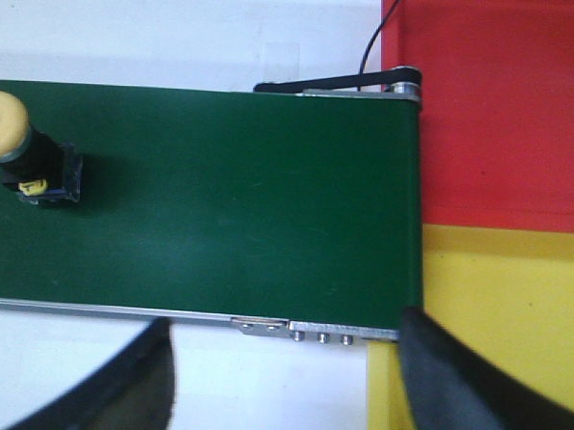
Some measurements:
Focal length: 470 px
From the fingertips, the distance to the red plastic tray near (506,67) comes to 14.7 in.
